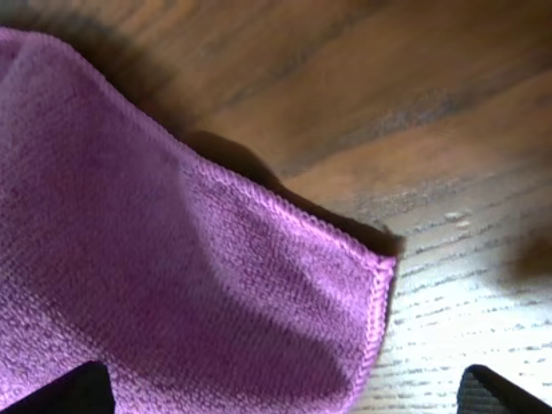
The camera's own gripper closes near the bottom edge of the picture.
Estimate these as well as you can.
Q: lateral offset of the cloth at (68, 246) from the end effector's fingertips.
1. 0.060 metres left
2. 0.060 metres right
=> 1
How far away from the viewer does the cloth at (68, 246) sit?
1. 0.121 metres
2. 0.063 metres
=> 1
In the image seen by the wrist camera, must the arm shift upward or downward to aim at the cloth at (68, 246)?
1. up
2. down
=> 1
